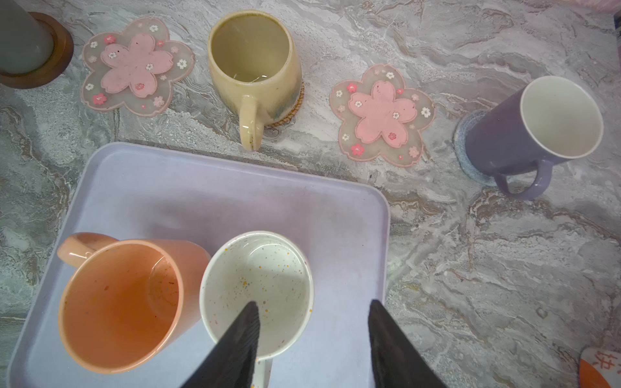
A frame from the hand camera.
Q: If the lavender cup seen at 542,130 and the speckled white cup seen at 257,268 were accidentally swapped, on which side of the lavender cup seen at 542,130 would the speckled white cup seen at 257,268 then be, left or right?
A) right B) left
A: A
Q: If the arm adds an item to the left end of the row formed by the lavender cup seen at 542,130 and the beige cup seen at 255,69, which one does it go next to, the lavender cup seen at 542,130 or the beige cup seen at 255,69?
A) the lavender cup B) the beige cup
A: B
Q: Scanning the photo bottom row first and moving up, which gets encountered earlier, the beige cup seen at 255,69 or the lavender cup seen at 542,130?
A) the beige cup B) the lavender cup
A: B
